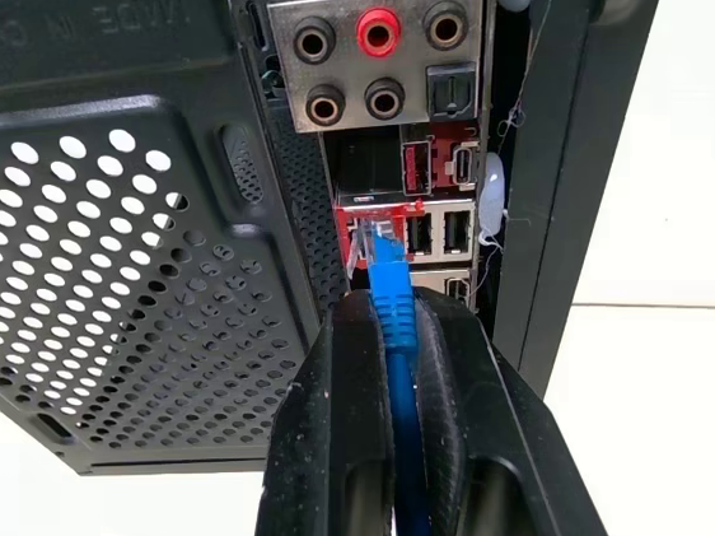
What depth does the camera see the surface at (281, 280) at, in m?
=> It's 0.124 meters away.
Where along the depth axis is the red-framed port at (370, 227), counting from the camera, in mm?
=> I'd say 118 millimeters.
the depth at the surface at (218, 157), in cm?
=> 10.0 centimeters, roughly.
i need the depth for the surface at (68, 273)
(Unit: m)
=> 0.121 meters.
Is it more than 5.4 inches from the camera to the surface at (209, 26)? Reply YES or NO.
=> NO
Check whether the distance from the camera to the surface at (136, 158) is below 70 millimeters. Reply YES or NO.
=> NO
